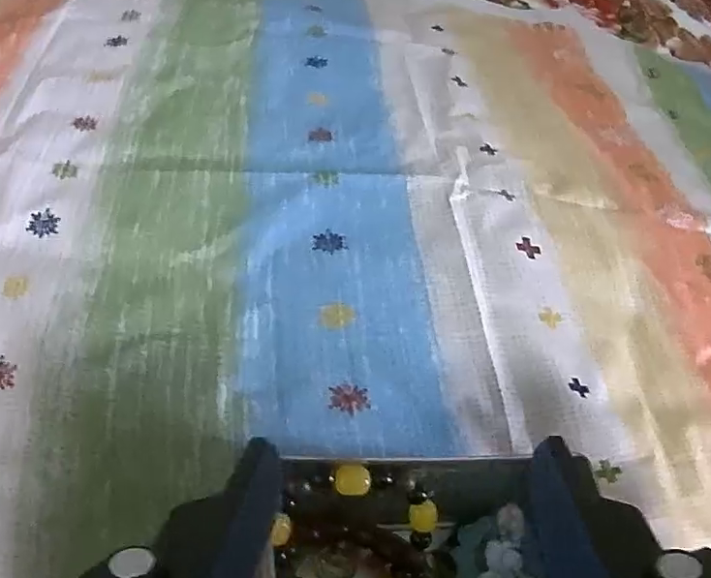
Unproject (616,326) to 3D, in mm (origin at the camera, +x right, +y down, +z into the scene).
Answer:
(181, 26, 385)

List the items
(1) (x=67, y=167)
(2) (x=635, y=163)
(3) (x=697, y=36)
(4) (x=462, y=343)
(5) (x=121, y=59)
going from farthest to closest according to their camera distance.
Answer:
1. (3) (x=697, y=36)
2. (2) (x=635, y=163)
3. (5) (x=121, y=59)
4. (1) (x=67, y=167)
5. (4) (x=462, y=343)

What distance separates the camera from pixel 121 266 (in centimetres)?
33.4

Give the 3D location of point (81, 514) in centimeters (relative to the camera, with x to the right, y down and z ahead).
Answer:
(-12.3, 9.8, 23.1)

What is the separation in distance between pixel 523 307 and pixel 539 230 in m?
0.080

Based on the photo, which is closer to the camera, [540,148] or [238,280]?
[238,280]

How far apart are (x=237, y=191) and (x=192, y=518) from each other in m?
0.330

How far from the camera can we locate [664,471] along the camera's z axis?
12.12 inches

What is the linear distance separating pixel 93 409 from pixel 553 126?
0.476m

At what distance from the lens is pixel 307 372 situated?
12.49 inches

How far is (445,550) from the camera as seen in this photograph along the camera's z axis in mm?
258

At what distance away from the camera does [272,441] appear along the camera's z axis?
0.284 metres

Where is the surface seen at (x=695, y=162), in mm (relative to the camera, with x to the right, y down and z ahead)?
(391, -151, 599)

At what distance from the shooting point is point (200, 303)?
33.1 centimetres

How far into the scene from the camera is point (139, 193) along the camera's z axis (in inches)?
14.92

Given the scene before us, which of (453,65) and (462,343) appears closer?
(462,343)

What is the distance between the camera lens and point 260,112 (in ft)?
1.516

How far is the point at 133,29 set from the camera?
0.507m

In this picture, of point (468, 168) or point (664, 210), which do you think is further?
point (664, 210)

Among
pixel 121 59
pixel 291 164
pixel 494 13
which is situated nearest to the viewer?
pixel 291 164

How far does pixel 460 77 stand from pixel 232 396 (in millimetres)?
412

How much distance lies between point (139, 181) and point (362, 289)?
172mm

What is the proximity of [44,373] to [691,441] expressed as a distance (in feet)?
1.256
